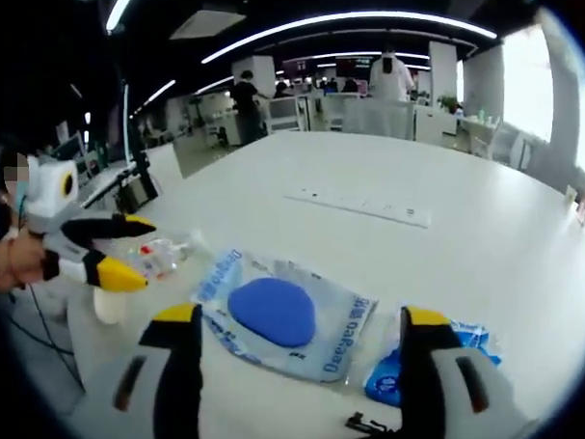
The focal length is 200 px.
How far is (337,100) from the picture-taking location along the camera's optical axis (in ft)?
7.660

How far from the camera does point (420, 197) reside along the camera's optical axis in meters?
0.364

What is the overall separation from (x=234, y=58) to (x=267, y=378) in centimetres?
663.5

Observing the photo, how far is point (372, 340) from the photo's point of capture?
0.563 ft

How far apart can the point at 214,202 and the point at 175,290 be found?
25.7cm

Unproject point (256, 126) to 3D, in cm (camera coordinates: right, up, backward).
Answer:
(-65.6, 168.2, -337.4)

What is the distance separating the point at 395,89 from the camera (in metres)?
1.667

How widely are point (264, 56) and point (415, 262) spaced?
21.462 feet

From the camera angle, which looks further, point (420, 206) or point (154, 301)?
point (420, 206)

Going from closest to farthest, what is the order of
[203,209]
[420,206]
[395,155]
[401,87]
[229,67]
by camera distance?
[420,206] → [203,209] → [395,155] → [401,87] → [229,67]

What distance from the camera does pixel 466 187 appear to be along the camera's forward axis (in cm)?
37.2

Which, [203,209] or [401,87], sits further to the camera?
[401,87]

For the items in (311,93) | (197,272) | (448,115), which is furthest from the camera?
(311,93)

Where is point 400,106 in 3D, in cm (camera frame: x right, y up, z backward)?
(61.0, 64.6, -90.2)

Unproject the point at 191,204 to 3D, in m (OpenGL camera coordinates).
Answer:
(-0.262, 0.040, -0.478)

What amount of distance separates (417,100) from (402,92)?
2886mm

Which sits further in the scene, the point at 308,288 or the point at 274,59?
the point at 274,59

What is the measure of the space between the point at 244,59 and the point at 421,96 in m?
4.952

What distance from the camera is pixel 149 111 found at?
3.887 metres

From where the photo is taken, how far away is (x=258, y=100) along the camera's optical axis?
9.950 feet

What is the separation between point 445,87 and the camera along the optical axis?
3006 millimetres

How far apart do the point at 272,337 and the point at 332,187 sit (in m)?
0.338

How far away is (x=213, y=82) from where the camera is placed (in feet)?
14.848
